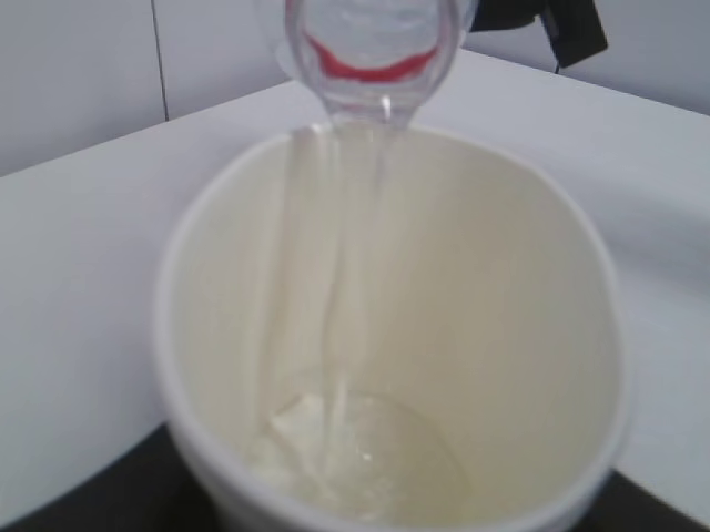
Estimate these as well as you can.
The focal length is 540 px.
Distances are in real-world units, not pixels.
How far apart, point to point, are the spot at (98, 429) and the spot at (473, 57)? Roughly is fine. Write numbers in words. -> six hundred ten millimetres
the depth at the spot at (98, 429)? Roughly is fine. Write numbers in words. -> one hundred ninety-six millimetres
At what distance from the camera does the spot at (44, 431) appear? Roughly is fine. Write numbers in words. -> one hundred ninety-three millimetres
So which is further, the spot at (648, 178) or the spot at (184, 183)? -> the spot at (648, 178)
How big is the depth gap between the spot at (473, 57) and the spot at (59, 386)? Roughly is fine. Write numbers in words. -> four hundred sixty-three millimetres
